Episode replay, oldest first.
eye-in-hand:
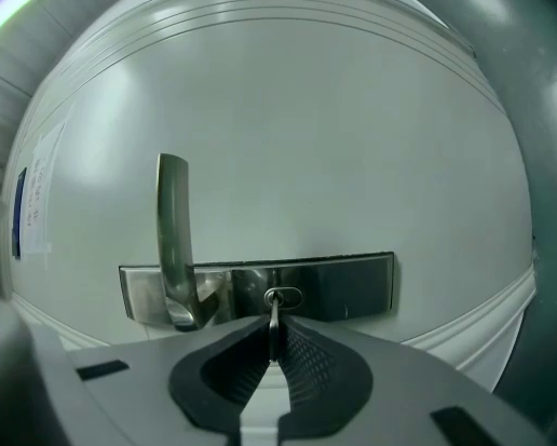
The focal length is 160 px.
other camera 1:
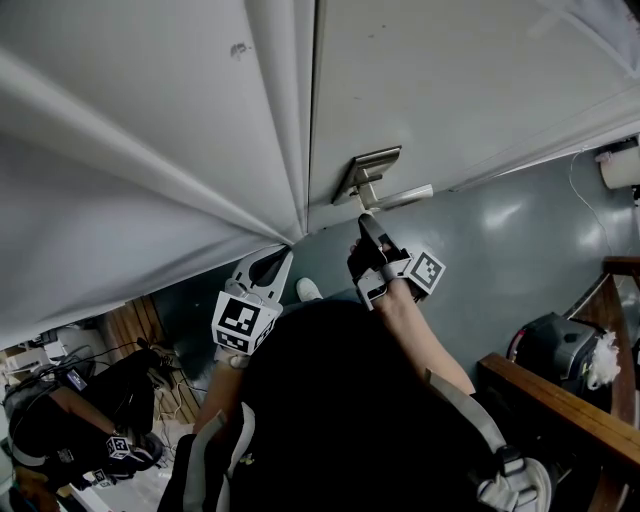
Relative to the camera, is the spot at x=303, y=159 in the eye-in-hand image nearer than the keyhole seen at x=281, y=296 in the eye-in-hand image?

no

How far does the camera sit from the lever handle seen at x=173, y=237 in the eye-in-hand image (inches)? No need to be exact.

~4 inches

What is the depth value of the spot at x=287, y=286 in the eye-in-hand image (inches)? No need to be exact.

~6 inches

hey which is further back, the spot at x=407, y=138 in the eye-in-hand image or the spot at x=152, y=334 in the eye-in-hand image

the spot at x=407, y=138 in the eye-in-hand image

